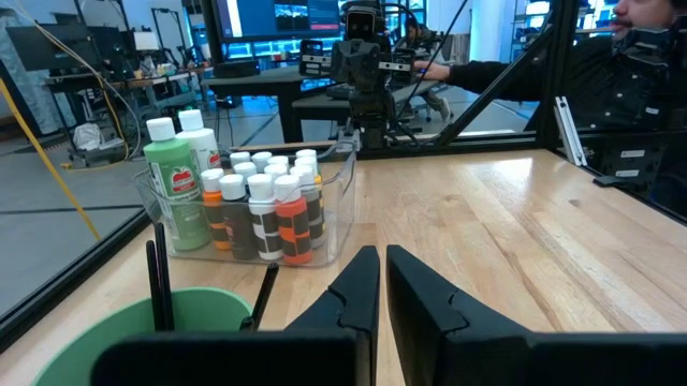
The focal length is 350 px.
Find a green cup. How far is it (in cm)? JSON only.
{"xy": [210, 310], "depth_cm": 17.3}
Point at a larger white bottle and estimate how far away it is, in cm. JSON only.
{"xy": [199, 135], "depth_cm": 44.2}
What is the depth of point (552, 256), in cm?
37.7
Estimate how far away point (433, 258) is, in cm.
39.3
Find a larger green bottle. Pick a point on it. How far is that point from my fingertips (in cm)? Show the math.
Where the fingertips would meet: pixel (378, 257), depth ≈ 11.0 cm
Larger green bottle: pixel (167, 151), depth ≈ 39.4 cm
Forward = object depth − fingertip depth = 39.4 − 11.0 = 28.4 cm
Right of the fingertips ≈ -21.3 cm
Down from the fingertips ≈ -7.0 cm
Total distance = √(forward² + right² + down²) = √(28.4² + (-21.3)² + (-7.0)²) = 36.2 cm
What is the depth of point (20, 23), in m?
3.410
